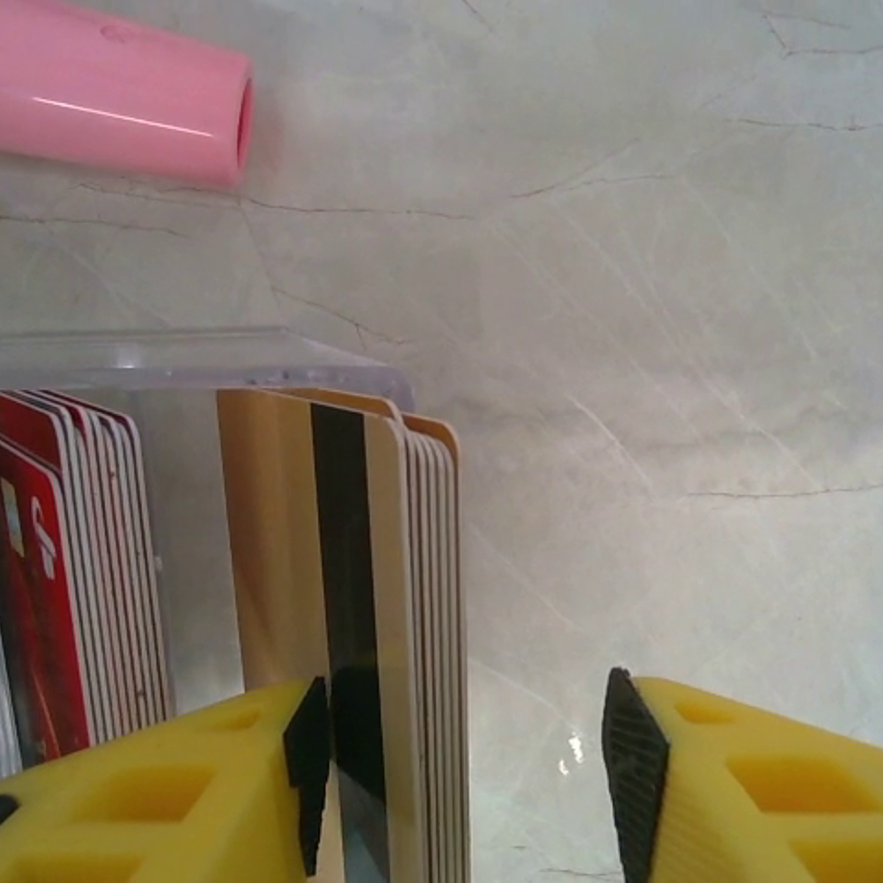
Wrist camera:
how far left right up down to get on the pink tube at (61,83)
Answer in cm.
=> Left 6.3 centimeters, then up 7.4 centimeters
Please tell me the depth of the pink tube at (61,83) as seen from the camera. Answer in cm.
=> 11.1 centimeters
